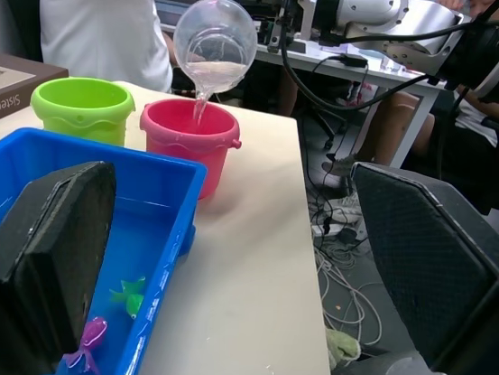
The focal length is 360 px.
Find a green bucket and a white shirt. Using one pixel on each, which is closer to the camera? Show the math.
Green bucket: at (78, 100), depth ≈ 45.5 cm
White shirt: at (98, 19), depth ≈ 88.0 cm
Comparison: 45.5 < 88.0
Answer: green bucket
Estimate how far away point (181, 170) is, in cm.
32.8
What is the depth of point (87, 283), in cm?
7.4
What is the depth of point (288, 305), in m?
0.303
